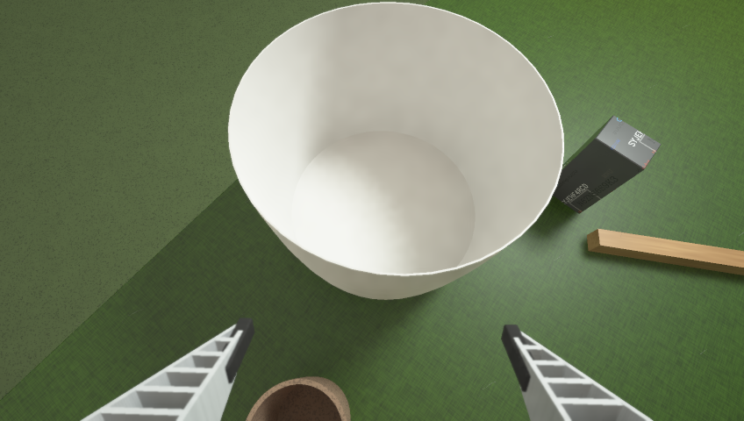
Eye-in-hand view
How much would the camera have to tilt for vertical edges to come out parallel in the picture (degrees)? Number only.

66

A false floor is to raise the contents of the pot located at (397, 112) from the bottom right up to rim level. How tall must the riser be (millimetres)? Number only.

173

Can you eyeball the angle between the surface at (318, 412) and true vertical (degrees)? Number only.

90

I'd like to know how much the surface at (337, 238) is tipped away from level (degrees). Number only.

0

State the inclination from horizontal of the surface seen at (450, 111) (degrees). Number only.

84

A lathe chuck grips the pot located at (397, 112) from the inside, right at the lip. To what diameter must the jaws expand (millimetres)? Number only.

253

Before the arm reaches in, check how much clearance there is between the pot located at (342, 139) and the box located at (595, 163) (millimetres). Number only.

83

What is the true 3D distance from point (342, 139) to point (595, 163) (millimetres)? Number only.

297

